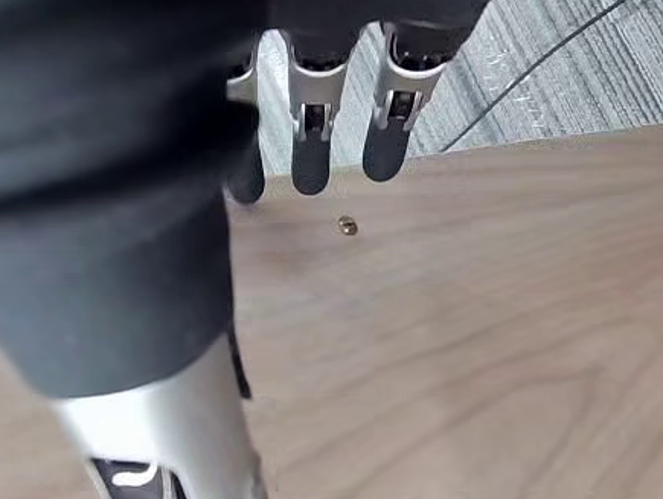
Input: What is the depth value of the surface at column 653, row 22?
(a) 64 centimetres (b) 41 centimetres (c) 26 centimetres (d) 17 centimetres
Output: (a) 64 centimetres
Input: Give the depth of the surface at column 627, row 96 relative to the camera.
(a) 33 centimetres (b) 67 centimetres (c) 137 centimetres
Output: (b) 67 centimetres
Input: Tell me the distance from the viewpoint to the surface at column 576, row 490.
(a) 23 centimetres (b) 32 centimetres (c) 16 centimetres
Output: (c) 16 centimetres
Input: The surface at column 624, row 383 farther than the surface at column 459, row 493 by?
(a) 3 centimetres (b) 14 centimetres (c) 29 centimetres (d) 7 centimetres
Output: (d) 7 centimetres
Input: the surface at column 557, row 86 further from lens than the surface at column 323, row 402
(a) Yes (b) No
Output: (a) Yes
